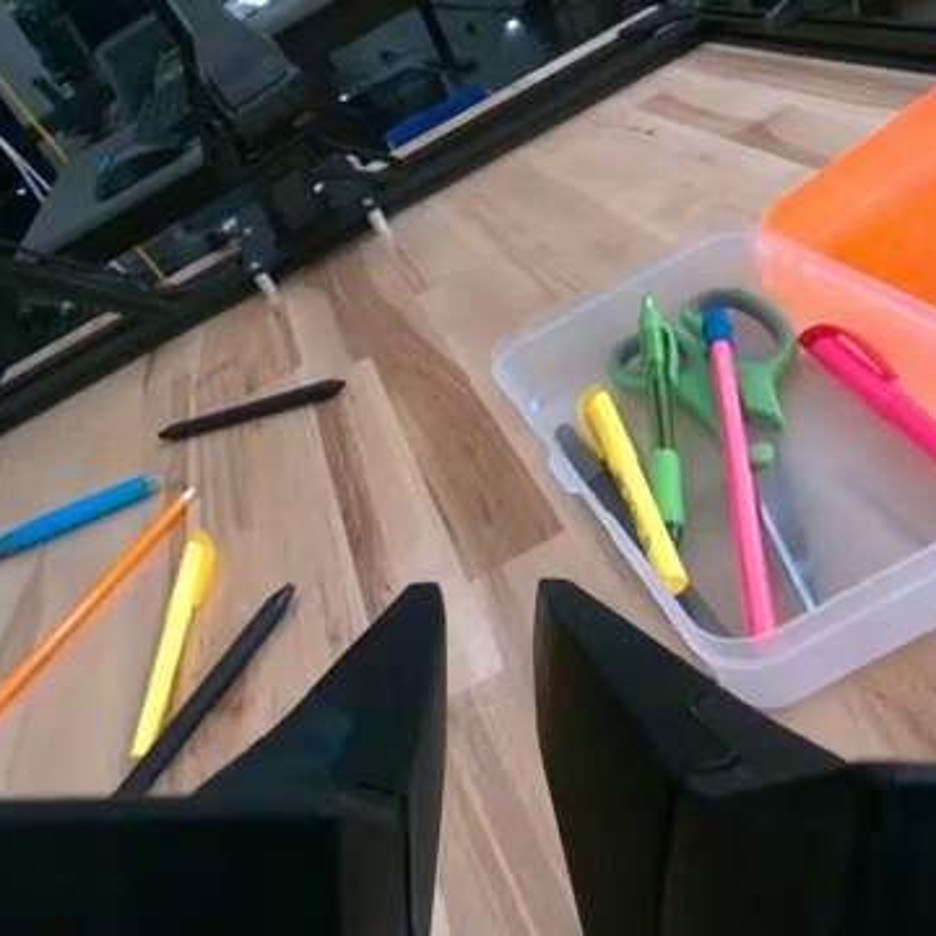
Is it false that the pink pen near (841, 349) is closer to the camera than the black pen near (227, 417)?
a) yes
b) no
b
Which half of the picture (left or right) would you mask so that the black pen near (227, 417) disappears?
a) right
b) left
b
If I'm facing the camera, should I look to my left or right of the black pen near (227, 417) to find the pink pen near (841, 349)?
a) left
b) right
a
